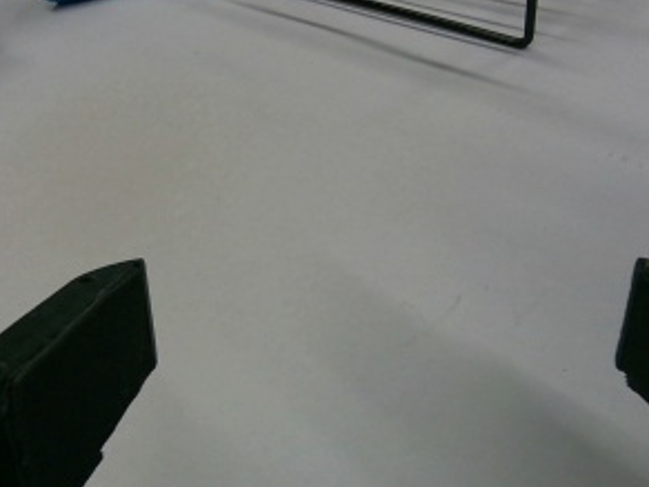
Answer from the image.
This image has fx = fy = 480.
- nearest pick (the spot at pixel x=610, y=352, the spot at pixel x=256, y=227): the spot at pixel x=610, y=352
- the spot at pixel x=190, y=285 z distance from camera: 7.1 inches
- deeper object, the spot at pixel x=394, y=485 vs the spot at pixel x=74, y=468: the spot at pixel x=394, y=485
- which nearer the spot at pixel x=481, y=314 vs the spot at pixel x=234, y=172: the spot at pixel x=481, y=314
- est. distance the spot at pixel x=256, y=227 to the spot at pixel x=394, y=485: 4.1 inches
- real distance the spot at pixel x=481, y=314 to the spot at pixel x=190, y=285: 4.1 inches
